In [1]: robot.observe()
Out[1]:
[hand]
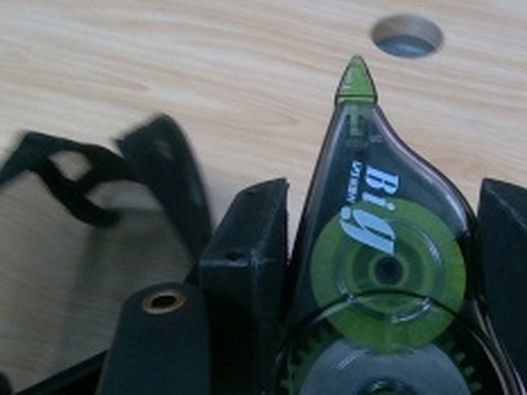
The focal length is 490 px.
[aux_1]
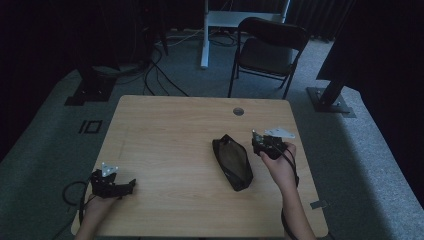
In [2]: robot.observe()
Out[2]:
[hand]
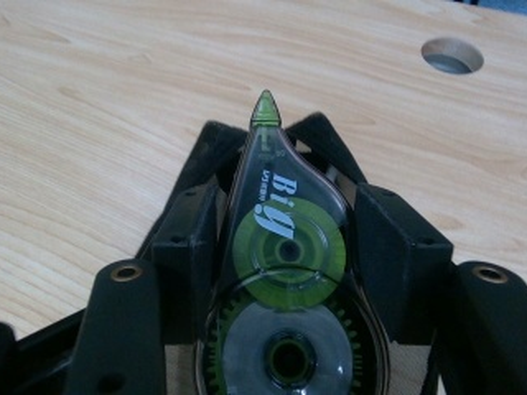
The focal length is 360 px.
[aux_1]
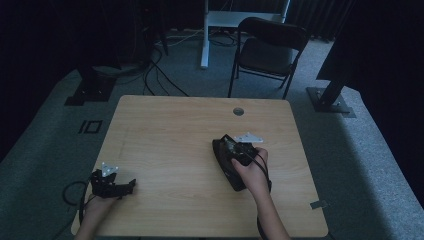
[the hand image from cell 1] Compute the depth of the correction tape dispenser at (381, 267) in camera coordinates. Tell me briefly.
Roughly 7.9 cm from the viewpoint.
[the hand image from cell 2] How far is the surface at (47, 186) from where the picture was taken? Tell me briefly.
Around 23.1 cm.
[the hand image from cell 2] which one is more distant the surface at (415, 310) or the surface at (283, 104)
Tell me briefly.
The more distant is the surface at (283, 104).
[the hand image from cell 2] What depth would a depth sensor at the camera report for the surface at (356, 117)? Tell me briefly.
The surface at (356, 117) sits about 26.6 cm away.
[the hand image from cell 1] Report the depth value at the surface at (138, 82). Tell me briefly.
About 32.1 cm.
